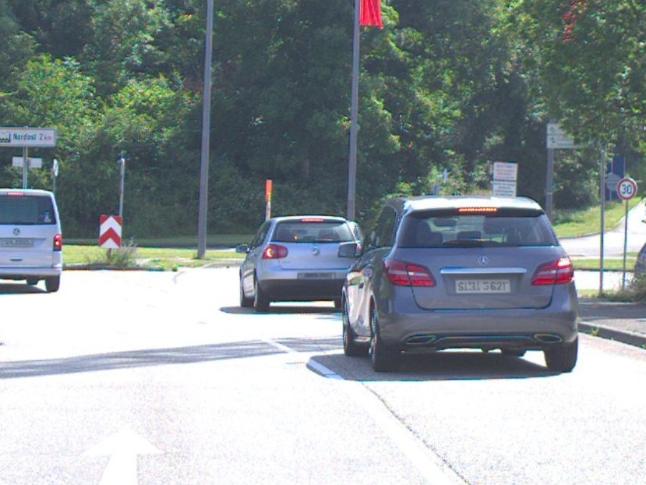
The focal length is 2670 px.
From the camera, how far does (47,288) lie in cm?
4973

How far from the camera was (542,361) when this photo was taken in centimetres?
2209

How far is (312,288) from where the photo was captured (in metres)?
39.8

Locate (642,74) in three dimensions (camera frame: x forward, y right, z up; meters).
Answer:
(40.77, 4.85, 2.54)

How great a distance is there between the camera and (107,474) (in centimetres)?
1594

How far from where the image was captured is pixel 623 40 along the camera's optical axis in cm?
4132

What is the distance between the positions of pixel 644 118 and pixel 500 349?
2145cm

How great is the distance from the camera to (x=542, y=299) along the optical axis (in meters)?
22.2

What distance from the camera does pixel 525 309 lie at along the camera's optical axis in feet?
72.7

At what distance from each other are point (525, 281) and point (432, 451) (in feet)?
16.8

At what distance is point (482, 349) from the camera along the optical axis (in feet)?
72.3

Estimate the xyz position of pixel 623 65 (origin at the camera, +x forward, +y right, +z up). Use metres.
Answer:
(41.11, 4.60, 2.69)

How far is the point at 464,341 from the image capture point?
72.5 ft

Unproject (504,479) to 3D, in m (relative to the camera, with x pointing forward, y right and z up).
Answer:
(15.56, 1.05, -1.37)
